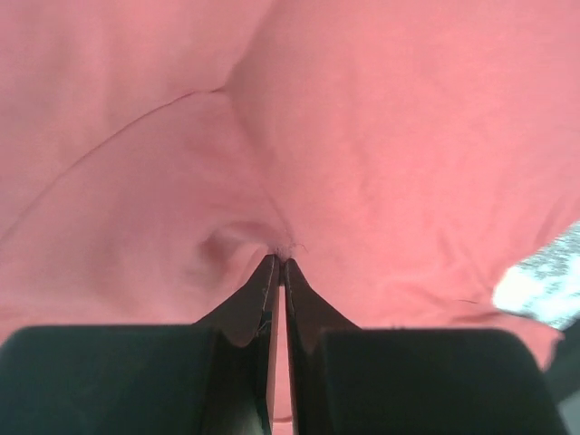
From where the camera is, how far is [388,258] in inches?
9.48

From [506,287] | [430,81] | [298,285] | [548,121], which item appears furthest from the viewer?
[506,287]

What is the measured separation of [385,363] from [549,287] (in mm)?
328

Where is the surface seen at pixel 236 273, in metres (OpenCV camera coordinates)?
(-0.030, 0.033, 0.228)

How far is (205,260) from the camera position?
8.76 inches

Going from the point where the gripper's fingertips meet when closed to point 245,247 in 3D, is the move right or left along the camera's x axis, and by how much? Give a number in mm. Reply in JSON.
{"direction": "left", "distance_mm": 22}

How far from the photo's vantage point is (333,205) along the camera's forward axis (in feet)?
0.699

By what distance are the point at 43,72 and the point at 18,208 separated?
0.075m

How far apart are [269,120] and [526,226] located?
19.5 cm

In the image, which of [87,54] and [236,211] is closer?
[87,54]

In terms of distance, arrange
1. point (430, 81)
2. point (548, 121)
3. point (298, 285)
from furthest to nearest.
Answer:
point (548, 121), point (430, 81), point (298, 285)

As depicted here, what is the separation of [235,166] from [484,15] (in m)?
0.143

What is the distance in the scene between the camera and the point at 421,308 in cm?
27.3

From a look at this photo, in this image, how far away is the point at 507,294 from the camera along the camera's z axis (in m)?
0.279

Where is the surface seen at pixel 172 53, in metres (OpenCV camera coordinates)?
(-0.050, -0.076, 0.160)

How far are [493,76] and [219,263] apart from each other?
0.187m

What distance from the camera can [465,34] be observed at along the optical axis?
17.3 cm

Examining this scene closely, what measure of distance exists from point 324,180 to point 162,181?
0.294 ft

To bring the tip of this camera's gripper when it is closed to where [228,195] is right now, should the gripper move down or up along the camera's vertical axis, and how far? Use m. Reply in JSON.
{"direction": "up", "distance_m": 0.032}

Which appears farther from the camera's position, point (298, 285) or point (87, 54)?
point (87, 54)

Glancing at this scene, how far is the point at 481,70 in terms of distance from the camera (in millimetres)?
184

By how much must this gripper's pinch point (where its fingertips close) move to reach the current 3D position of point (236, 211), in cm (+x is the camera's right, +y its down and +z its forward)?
(-2.6, -2.3, 5.6)

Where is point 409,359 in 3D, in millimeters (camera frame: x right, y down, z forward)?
(11, 12, 31)

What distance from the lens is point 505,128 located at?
203mm

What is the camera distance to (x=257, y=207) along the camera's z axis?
0.207 m

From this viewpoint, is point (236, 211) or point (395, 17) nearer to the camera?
point (395, 17)

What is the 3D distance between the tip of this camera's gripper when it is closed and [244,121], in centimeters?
7.7
